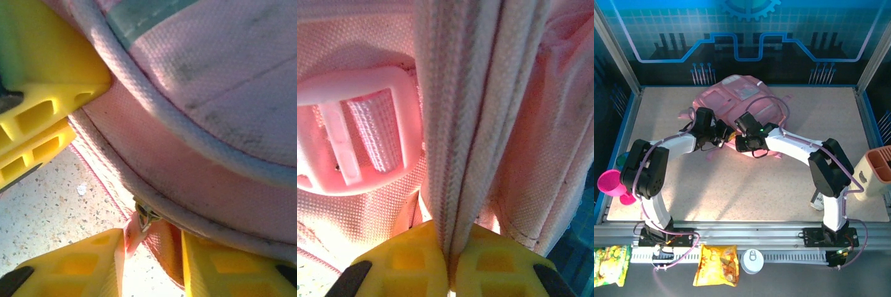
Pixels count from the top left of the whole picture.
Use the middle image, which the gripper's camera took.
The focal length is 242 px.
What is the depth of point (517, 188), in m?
0.09
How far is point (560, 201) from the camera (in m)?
0.08
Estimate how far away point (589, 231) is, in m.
0.64
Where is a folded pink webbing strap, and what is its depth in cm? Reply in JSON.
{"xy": [464, 118], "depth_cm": 5.9}
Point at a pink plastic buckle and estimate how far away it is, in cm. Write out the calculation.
Location: (344, 139)
Edges: (331, 73), (346, 195)
Apparent size = sqrt((346 - 331)^2 + (195 - 73)^2) = 123 px
Physical size: about 4.1 cm
Distance from the camera = focal length * physical size / apparent size = 242 * 4.1 / 123 = 8.1 cm
